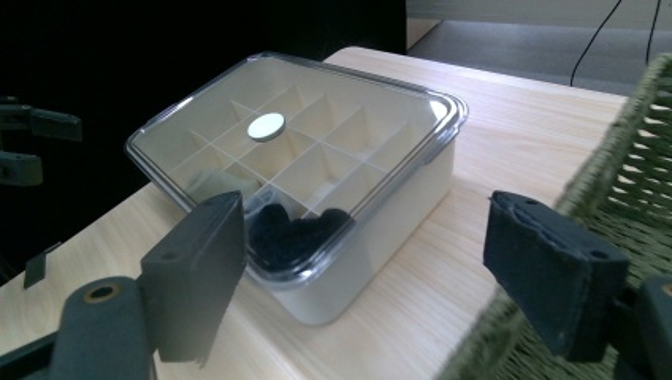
camera to pixel (357, 241) distance pls
Tell me briefly. Estimated at 22.0 cm.
How far are pixel (357, 241) and pixel (236, 360) from each other? Answer in a sentence. I get 12.9 cm.
Who is nearer to the camera, pixel (81, 263) or pixel (433, 98)? Tell me briefly. Pixel (433, 98), I think.
Determine the distance from pixel (425, 26) to pixel (81, 263). Tell me briefly. Roughly 198.0 cm in a straight line.
